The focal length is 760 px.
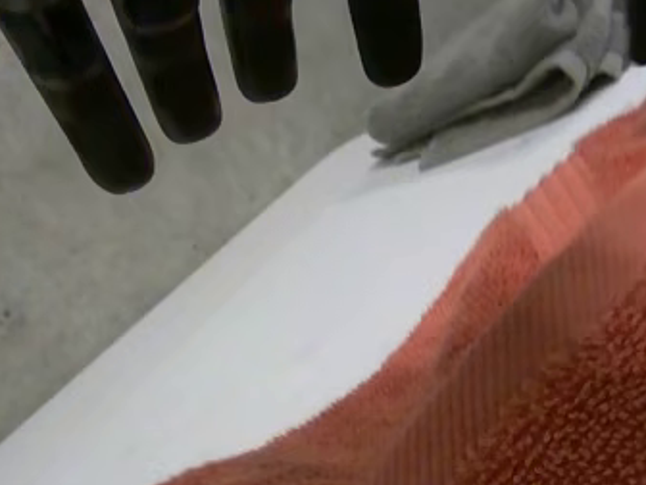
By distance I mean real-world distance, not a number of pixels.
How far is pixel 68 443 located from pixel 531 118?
38.0 cm

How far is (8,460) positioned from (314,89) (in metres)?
0.553

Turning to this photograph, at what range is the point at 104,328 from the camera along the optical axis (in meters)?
0.703

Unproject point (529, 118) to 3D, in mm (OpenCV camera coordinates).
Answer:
(143, -85, 520)

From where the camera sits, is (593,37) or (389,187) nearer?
(593,37)

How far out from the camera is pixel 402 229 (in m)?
0.485

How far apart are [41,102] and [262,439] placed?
483 mm

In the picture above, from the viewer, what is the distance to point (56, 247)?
0.691 meters

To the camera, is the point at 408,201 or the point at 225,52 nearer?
the point at 408,201

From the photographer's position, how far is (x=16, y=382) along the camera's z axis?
25.34 inches

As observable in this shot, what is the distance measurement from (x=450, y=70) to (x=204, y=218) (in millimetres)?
333

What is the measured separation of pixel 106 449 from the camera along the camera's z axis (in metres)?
0.446

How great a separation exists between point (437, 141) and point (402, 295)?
9.02 inches

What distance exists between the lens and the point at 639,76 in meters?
0.479

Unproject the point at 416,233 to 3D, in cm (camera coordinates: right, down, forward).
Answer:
(5.8, -0.5, 46.3)

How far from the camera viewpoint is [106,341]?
70.1 cm

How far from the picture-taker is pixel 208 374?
0.457 meters

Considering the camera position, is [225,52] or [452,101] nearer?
[452,101]

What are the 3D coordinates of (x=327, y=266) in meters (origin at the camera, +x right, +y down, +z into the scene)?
(0.004, 0.017, 0.506)

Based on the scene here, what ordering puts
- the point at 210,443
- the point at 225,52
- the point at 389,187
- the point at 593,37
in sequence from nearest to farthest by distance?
1. the point at 210,443
2. the point at 593,37
3. the point at 389,187
4. the point at 225,52

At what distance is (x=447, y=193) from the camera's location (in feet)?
1.632

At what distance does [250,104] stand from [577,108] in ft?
1.476

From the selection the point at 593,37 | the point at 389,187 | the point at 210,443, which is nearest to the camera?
the point at 210,443
